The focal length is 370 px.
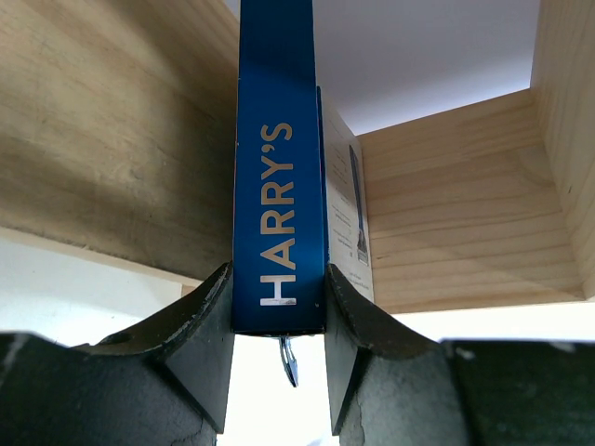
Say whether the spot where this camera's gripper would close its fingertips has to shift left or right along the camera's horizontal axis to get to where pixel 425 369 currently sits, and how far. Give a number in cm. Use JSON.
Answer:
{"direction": "right", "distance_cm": 1.9}

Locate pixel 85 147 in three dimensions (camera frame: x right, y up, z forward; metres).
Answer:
(-0.082, 0.031, 0.141)

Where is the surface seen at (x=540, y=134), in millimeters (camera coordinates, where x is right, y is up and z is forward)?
(221, 84, 325)

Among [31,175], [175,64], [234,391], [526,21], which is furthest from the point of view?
[234,391]

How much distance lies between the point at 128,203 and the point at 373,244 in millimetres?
261

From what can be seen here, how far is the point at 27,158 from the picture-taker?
12.2 centimetres

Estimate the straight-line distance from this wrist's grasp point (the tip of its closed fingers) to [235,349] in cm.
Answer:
43.9

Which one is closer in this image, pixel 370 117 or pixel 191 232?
pixel 191 232

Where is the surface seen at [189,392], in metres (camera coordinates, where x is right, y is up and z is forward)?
(-0.021, -0.032, 0.071)

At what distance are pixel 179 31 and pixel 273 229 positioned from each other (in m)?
0.14

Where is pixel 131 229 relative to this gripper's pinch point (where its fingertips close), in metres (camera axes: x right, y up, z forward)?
(-0.065, 0.016, 0.005)

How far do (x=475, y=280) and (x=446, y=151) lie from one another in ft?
0.42

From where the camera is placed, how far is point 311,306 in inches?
5.03

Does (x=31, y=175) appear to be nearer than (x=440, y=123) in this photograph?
Yes

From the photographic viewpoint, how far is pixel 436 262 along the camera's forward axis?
1.098ft

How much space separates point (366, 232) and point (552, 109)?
0.18 meters

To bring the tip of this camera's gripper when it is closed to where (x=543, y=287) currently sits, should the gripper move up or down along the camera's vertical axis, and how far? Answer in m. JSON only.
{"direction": "down", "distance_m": 0.031}

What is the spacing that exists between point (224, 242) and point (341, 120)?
0.658 ft

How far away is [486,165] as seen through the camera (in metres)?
0.34

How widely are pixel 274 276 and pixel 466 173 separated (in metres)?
0.28

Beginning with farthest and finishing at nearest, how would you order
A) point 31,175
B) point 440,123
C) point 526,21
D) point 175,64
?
1. point 440,123
2. point 526,21
3. point 175,64
4. point 31,175

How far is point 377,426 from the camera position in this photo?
0.06 metres

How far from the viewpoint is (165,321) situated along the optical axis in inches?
3.38

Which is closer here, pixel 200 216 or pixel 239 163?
pixel 239 163

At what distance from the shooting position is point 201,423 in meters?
0.08

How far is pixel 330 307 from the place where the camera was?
0.350ft

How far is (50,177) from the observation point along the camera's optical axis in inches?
5.02
